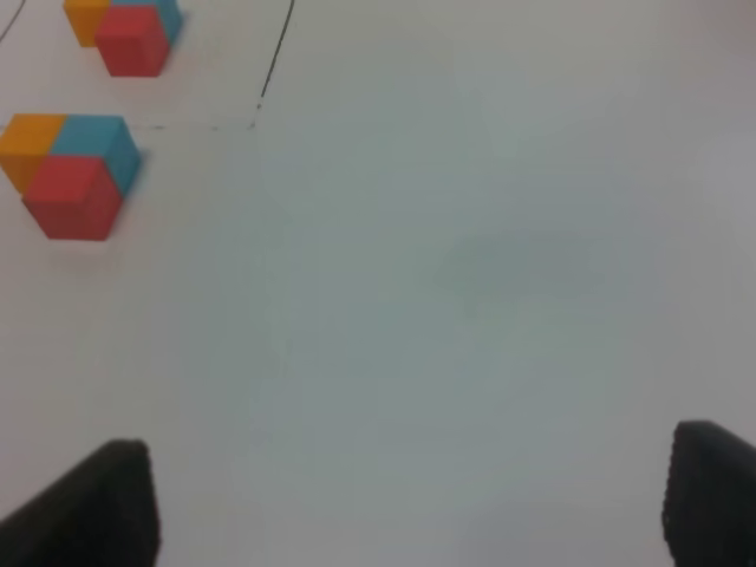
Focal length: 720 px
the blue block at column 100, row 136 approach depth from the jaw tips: 374 millimeters
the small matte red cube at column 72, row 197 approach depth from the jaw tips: 326 millimeters
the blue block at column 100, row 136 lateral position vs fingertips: left: 171 millimeters
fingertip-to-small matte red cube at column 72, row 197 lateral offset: left: 176 millimeters
